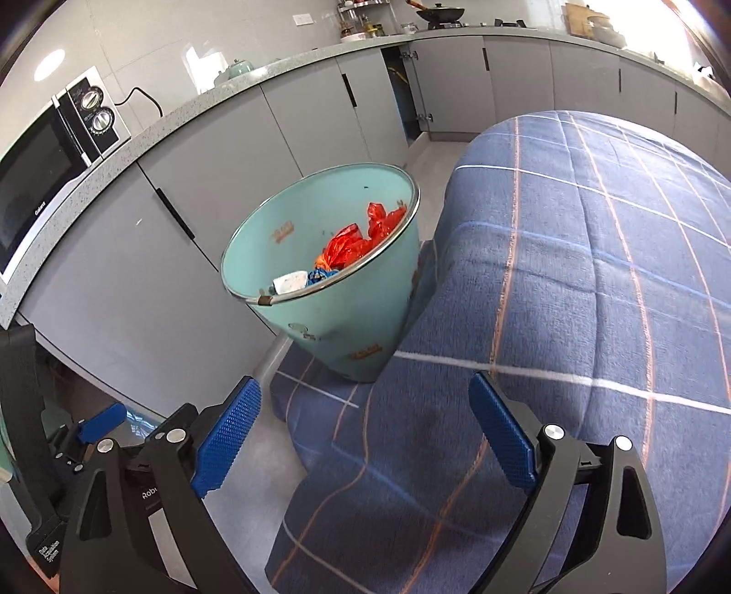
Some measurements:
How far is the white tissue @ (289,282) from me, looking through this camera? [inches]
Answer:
12.9 inches or so.
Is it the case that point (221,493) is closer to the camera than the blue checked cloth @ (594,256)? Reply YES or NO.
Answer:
NO
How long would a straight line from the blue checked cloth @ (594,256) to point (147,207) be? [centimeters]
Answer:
About 68.2 centimeters.
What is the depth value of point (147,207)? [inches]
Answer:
Depth: 17.2 inches.
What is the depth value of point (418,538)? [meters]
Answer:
Around 0.110 meters.
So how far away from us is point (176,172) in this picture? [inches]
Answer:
Roughly 18.5 inches.
